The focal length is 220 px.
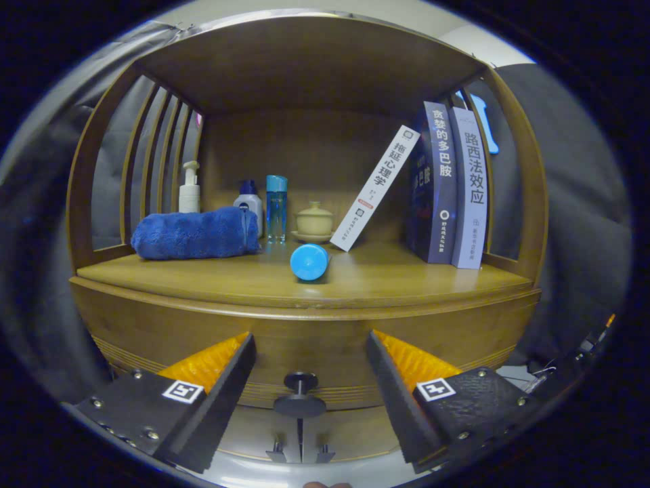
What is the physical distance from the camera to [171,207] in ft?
1.142

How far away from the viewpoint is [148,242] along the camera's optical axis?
0.654ft

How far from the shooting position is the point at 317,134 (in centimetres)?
44.7

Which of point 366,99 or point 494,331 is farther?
point 366,99

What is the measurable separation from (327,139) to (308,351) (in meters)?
0.476

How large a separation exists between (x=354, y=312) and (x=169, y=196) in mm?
402

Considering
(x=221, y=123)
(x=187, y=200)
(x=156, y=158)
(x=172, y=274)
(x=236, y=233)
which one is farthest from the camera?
(x=221, y=123)

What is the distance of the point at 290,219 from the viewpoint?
46.9cm

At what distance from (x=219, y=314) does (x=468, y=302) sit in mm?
192

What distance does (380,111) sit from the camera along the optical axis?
43.1cm

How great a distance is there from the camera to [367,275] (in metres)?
0.205

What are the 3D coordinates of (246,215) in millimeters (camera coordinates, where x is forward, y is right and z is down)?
(281, -104, -45)

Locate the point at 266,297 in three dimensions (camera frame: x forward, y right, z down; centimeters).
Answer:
(14.4, -4.0, 4.2)

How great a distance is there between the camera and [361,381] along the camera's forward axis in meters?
0.139

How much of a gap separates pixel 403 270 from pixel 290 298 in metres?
0.136

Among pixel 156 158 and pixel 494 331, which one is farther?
pixel 156 158

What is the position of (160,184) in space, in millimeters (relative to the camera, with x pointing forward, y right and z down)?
(305, -294, -128)

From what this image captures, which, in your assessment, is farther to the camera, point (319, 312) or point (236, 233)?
point (236, 233)

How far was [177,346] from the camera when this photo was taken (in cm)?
12.9

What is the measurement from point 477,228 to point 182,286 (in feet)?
1.025

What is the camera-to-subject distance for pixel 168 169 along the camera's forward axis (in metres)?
0.323

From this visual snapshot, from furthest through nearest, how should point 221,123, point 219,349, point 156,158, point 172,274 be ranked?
point 221,123
point 156,158
point 172,274
point 219,349

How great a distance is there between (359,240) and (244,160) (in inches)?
12.83
